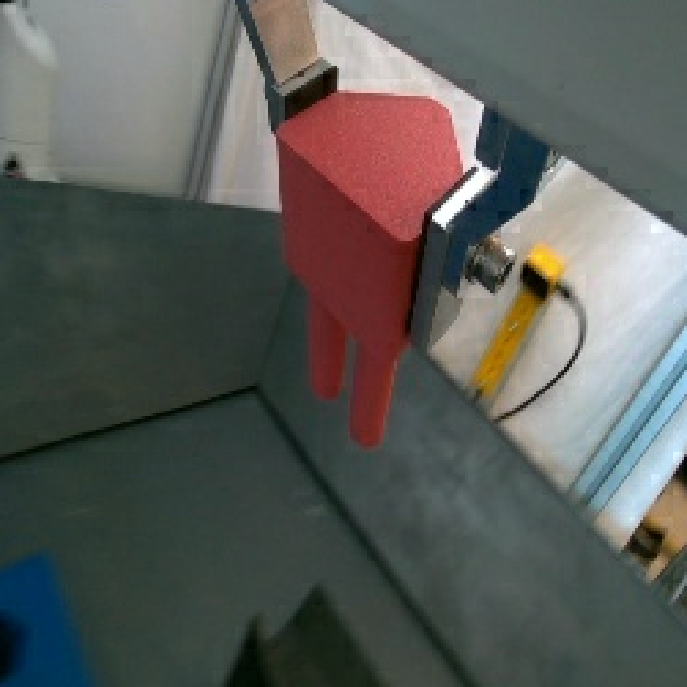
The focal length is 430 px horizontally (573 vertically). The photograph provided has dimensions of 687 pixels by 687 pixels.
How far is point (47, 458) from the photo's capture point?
0.429m

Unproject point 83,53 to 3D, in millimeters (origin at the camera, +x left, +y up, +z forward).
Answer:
(488, 409, 790)

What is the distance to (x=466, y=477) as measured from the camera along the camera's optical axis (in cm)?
55.6

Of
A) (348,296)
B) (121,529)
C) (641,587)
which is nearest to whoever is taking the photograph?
(348,296)

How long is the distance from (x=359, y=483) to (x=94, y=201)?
412 millimetres

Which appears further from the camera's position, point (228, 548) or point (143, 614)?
point (228, 548)

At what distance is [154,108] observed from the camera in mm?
920

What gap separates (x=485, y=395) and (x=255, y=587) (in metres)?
0.389

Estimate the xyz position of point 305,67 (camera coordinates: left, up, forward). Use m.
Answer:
(0.012, 0.064, 0.132)

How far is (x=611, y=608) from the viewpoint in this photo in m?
0.482

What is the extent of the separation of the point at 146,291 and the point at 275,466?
0.233m

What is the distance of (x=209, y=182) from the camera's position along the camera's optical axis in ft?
3.392

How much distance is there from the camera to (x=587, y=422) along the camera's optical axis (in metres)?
0.596

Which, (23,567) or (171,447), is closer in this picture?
(23,567)

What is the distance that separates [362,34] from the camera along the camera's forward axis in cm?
75.3

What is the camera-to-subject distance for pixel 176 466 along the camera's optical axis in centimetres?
49.5

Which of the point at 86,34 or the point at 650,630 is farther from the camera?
the point at 86,34

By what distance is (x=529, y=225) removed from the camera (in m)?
0.619

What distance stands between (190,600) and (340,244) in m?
0.365

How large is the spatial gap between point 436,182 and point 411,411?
48.5 cm

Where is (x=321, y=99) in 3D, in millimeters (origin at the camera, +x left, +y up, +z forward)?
(7, 59, 138)

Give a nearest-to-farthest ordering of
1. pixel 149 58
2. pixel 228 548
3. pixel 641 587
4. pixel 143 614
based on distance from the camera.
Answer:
pixel 143 614, pixel 228 548, pixel 641 587, pixel 149 58

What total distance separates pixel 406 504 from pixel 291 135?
48.0cm
